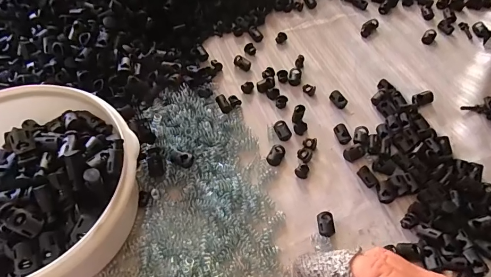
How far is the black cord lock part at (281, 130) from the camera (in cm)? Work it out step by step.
Endpoints: (276, 121), (287, 140)
Actual span ≈ 2.2 cm
Span in pixels = √((287 − 276)² + (140 − 121)²) = 22 px
Focal length ≈ 350 px
Distance = focal length × actual span ÷ span in pixels = 350 × 2.2 ÷ 22 = 35.0 cm
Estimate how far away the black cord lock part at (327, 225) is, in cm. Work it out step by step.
Endpoints: (323, 211), (328, 237)
Actual span ≈ 2.3 cm
Span in pixels = √((328 − 323)² + (237 − 211)²) = 26 px
Distance = focal length × actual span ÷ span in pixels = 350 × 2.3 ÷ 26 = 31.0 cm
